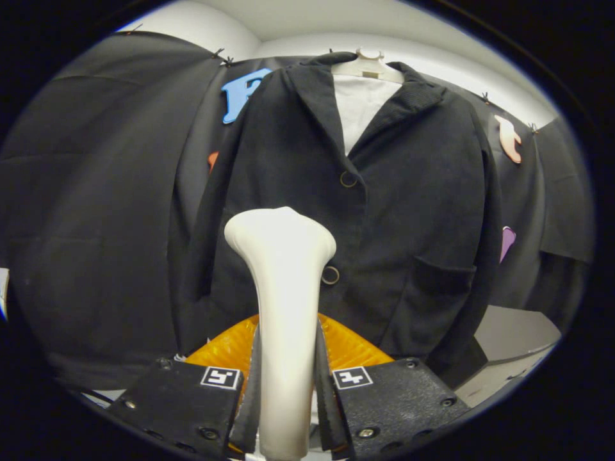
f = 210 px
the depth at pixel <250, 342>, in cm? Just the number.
9.6
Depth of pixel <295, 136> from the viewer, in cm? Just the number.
24.0
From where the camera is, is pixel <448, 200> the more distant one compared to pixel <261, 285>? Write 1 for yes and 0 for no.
1
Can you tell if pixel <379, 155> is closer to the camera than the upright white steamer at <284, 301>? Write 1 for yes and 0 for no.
0
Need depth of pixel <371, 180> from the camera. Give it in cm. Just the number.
21.2
